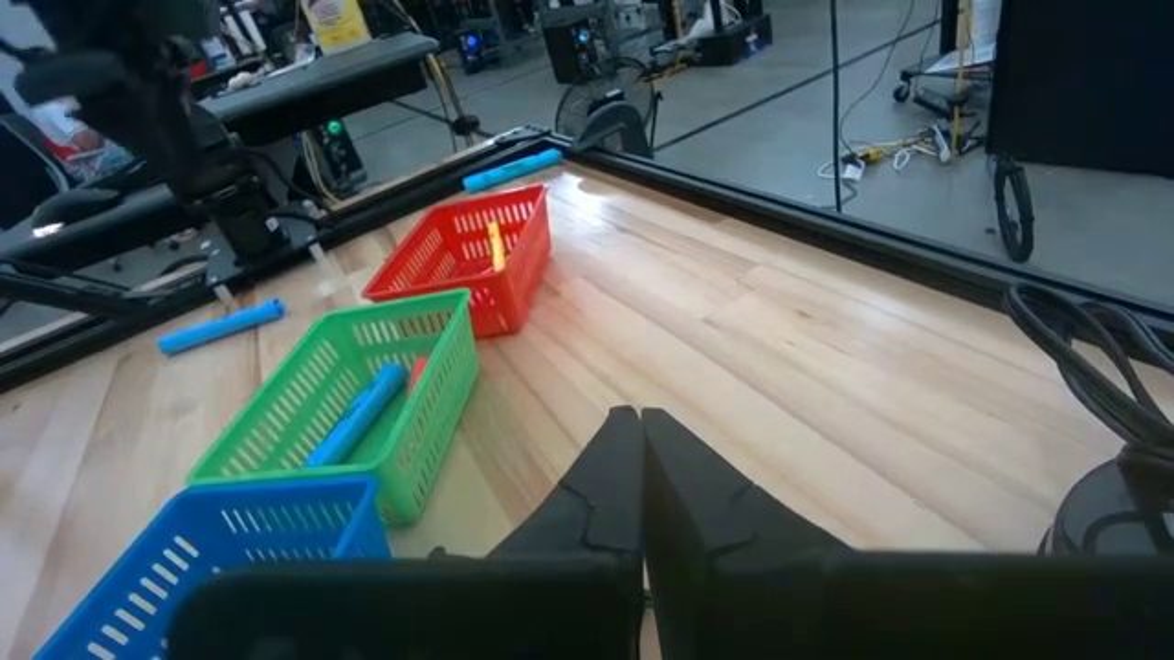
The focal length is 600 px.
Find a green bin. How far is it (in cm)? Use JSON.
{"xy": [360, 338], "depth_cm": 41.0}
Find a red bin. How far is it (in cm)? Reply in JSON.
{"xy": [443, 259], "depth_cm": 52.5}
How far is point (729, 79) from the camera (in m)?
4.10
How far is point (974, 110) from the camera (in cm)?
245.7
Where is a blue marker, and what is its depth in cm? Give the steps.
Pixel: (266, 312)
Edges: (159, 348), (283, 307)
Span in pixels = √((283 − 159)² + (348 − 307)²) = 131 px
Physical span ≈ 12.3 cm
Depth = focal length × physical span / span in pixels = 600 × 12.3 / 131 = 56.3 cm
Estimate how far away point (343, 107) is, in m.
0.92
